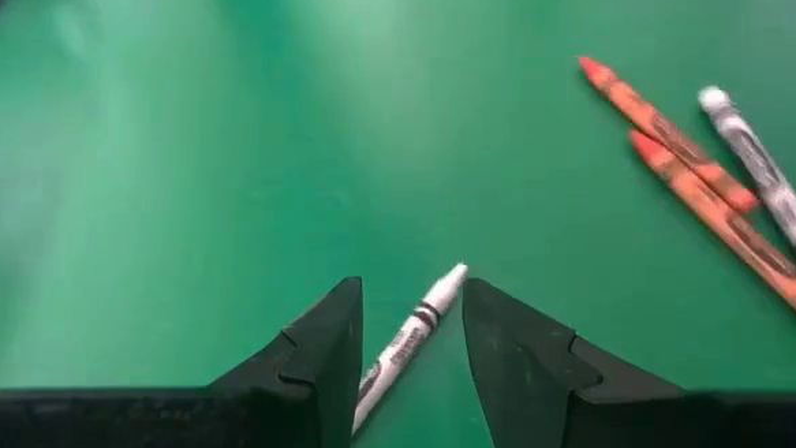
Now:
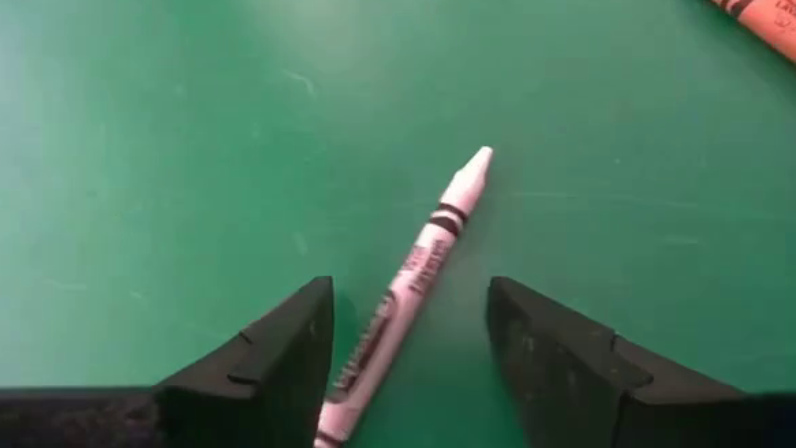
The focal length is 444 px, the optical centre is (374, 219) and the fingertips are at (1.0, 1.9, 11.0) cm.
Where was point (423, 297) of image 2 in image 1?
[400, 367]
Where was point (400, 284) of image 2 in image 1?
[384, 356]
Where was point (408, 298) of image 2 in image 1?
[388, 366]
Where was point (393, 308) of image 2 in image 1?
[377, 371]
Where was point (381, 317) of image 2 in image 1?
[369, 377]
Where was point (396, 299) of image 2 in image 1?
[380, 366]
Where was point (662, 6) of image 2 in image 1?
[615, 167]
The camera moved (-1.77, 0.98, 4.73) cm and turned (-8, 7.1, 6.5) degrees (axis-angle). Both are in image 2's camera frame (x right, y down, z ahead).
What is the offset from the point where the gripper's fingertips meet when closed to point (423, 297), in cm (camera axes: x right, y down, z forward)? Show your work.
Same point in image 1: (400, 367)
Lens distortion: small
With the camera's turn undone = (400, 367) rotated by (8, -7.1, -6.5) degrees = (358, 300)
Parallax in x = 358 - 423 = -65 px
Pixels from centre = 358 - 374 = -16 px
Depth = (focal length * move right - pixels from centre * move ahead) / parallax = (444 * (-1.77) - (-16) * 4.73) / (-65) = (-785.88 - (-75.68)) / (-65) = -710.2 / (-65) = 10.9 cm
Right of the camera = (x - centre x) * depth / focal length = (423 - 374) * 10.9 / 444 = 1.2 cm
Down from the camera = (y - centre y) * depth / focal length = (297 - 219) * 10.9 / 444 = 1.9 cm
Offset = (right, down, depth) - fingertips = (1.2, 1.9, 10.9) - (1.0, 1.9, 11.0) = (0.2, 0.0, -0.1) cm
Is that point where the fingertips would close? yes
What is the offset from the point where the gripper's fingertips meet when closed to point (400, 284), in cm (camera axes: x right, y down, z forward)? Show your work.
Same point in image 1: (384, 356)
Lens distortion: small
With the camera's turn undone = (384, 356) rotated by (8, -7.1, -6.5) degrees = (341, 292)
Parallax in x = 341 - 400 = -59 px
Pixels from centre = 341 - 374 = -33 px
Depth = (focal length * move right - pixels from centre * move ahead) / parallax = (444 * (-1.77) - (-33) * 4.73) / (-59) = (-785.88 - (-156.09)) / (-59) = -629.79 / (-59) = 10.7 cm
Right of the camera = (x - centre x) * depth / focal length = (400 - 374) * 10.7 / 444 = 0.6 cm
Down from the camera = (y - centre y) * depth / focal length = (284 - 219) * 10.7 / 444 = 1.6 cm
Offset = (right, down, depth) - fingertips = (0.6, 1.6, 10.7) - (1.0, 1.9, 11.0) = (-0.4, -0.3, -0.3) cm
Is that point where the fingertips would close? yes
